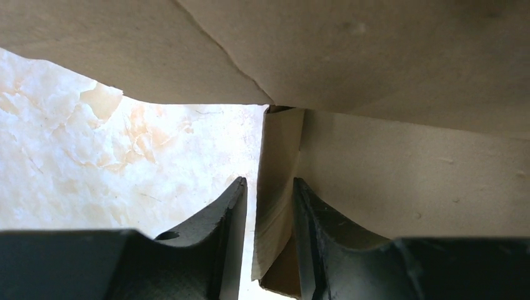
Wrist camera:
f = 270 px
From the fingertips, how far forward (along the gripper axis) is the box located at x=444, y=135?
0.6 inches
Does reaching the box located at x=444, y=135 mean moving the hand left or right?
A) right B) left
A
